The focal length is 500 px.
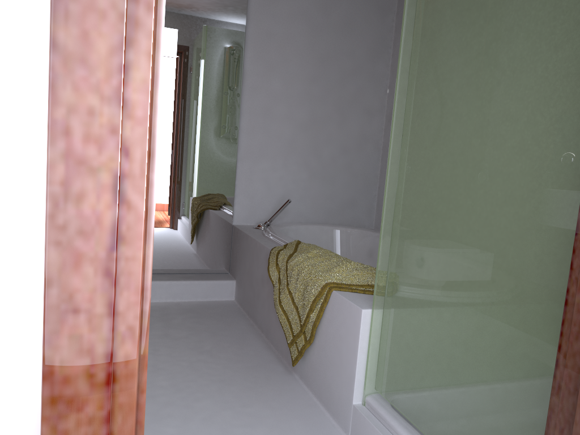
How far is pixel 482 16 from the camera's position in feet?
4.06

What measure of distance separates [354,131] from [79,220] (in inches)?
125

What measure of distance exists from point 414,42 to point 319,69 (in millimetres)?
1881

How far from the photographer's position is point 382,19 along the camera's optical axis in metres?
3.43

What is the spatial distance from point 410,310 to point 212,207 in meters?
1.93

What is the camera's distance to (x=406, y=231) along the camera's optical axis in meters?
1.51

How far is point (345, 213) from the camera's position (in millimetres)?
3543

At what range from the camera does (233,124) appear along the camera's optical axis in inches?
124

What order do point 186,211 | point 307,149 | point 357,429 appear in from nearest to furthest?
point 357,429 < point 186,211 < point 307,149

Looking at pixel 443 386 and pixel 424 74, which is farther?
pixel 424 74

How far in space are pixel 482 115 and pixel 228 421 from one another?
128 centimetres

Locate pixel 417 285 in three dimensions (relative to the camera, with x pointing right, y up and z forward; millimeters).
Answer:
(369, -196, 1453)

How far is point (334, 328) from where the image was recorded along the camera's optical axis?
5.95 feet

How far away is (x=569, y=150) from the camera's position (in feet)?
3.26

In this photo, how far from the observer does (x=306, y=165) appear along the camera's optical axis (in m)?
3.39

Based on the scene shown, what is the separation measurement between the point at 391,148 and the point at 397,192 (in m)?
0.14

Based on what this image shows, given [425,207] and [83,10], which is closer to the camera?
[83,10]

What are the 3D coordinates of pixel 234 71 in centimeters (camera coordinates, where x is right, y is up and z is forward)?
(-34, 91, 311)

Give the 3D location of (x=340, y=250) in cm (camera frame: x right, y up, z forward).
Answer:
(33, -22, 332)

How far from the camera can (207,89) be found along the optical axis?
3.07 metres

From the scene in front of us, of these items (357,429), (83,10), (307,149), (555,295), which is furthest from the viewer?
(307,149)

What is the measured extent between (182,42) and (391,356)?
2255 mm

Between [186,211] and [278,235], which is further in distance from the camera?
[186,211]
